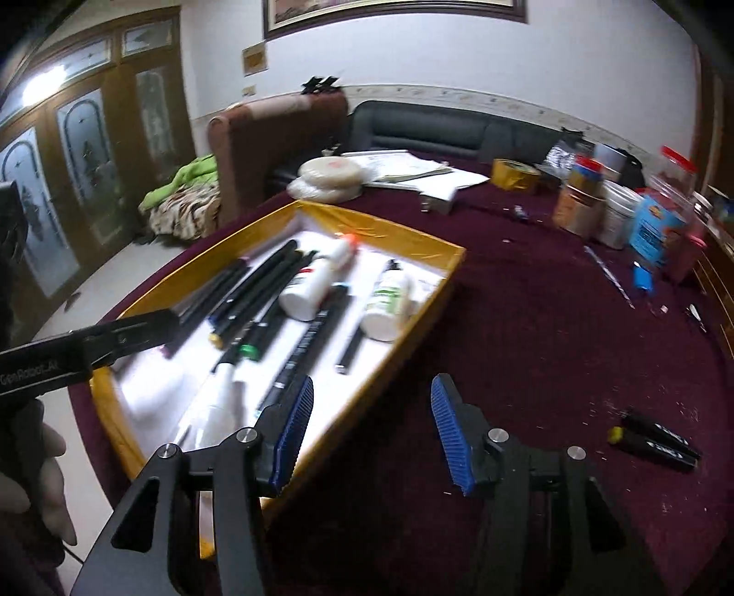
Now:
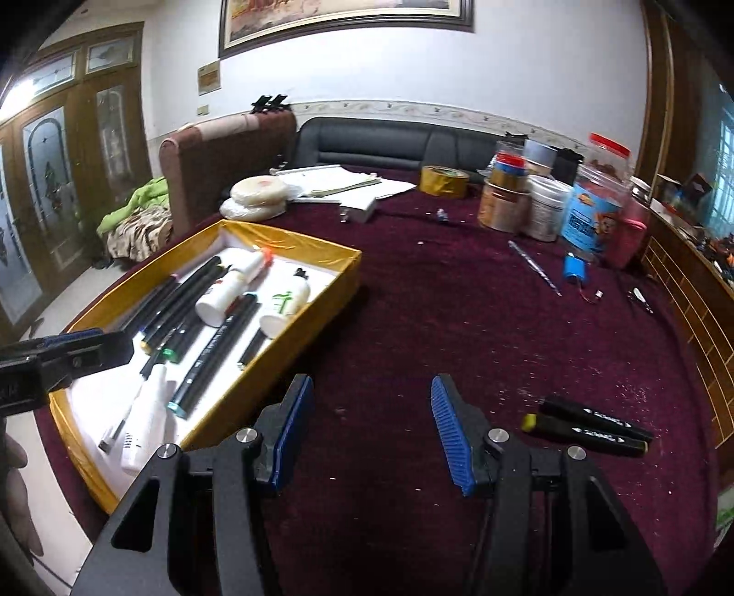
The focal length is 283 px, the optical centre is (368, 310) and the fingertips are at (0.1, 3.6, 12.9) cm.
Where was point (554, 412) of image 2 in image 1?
[633, 426]
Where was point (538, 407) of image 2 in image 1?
[620, 420]
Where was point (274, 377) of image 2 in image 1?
[386, 384]
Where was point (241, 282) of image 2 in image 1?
[332, 272]
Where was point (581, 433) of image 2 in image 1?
[653, 447]
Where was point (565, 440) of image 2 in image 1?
[639, 453]
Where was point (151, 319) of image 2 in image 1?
[222, 308]
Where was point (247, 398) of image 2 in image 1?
[362, 409]
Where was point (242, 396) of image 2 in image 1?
[358, 407]
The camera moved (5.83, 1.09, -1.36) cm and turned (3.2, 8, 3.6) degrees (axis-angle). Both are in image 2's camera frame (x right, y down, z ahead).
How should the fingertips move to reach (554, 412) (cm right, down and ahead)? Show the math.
Match in image 1: (633, 426)
Lens distortion: too large to triangulate
Depth: about 18.2 cm
Right of the camera: about 15.1 cm
Down from the camera: about 8.3 cm
From the fingertips = (right, down, depth) - fingertips = (15.1, 8.3, 18.2) - (0.1, 3.6, 12.9) = (15.0, 4.7, 5.3) cm
Would the fingertips close on that exact spot? no
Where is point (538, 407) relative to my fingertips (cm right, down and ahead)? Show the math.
Match in image 1: (620, 420)
Lens distortion: too large to triangulate
Depth: about 19.6 cm
Right of the camera: about 14.2 cm
Down from the camera: about 8.2 cm
From the fingertips = (right, down, depth) - fingertips = (14.2, 8.2, 19.6) - (0.1, 3.6, 12.9) = (14.1, 4.6, 6.7) cm
Would the fingertips close on that exact spot? no
